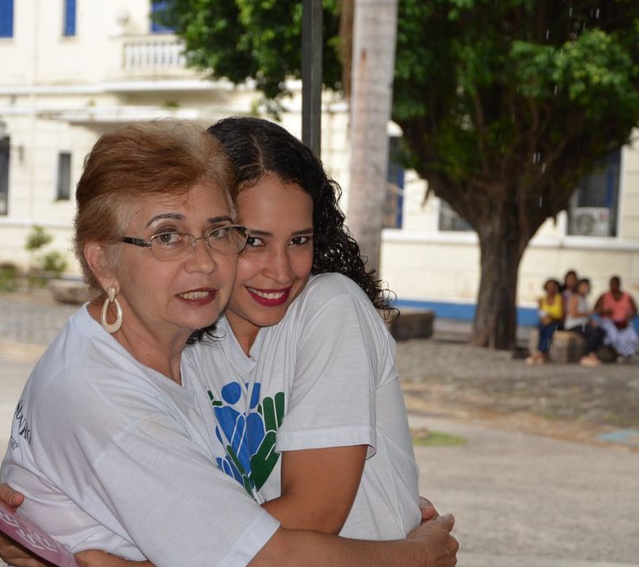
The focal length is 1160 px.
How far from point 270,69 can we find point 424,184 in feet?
27.6

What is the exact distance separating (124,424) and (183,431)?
0.12m

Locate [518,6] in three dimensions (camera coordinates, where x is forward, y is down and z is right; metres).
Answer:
(14.70, -3.51, 2.52)

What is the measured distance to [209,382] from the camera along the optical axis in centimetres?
228

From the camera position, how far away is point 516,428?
10317 millimetres

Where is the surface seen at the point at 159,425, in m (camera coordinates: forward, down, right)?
(1.89, 0.23, -0.26)

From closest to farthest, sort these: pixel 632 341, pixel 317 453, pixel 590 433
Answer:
pixel 317 453 → pixel 590 433 → pixel 632 341

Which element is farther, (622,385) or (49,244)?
(49,244)

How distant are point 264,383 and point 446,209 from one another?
20.8m

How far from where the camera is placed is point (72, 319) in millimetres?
2091

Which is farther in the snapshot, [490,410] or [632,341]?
[632,341]

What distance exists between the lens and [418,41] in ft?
46.9

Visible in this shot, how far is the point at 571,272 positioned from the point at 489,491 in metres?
9.49

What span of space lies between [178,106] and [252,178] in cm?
2387

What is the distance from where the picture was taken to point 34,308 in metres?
20.3

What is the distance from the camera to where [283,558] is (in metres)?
1.88

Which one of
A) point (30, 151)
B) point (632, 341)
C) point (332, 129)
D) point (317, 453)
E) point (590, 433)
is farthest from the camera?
point (30, 151)

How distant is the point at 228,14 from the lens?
1563 centimetres

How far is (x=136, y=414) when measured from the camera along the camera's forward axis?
1.88 metres

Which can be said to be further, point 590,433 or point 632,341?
point 632,341

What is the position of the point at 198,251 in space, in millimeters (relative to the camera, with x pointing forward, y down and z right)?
(2055, -56, -214)

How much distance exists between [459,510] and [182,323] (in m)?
5.20

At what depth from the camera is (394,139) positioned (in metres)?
23.5
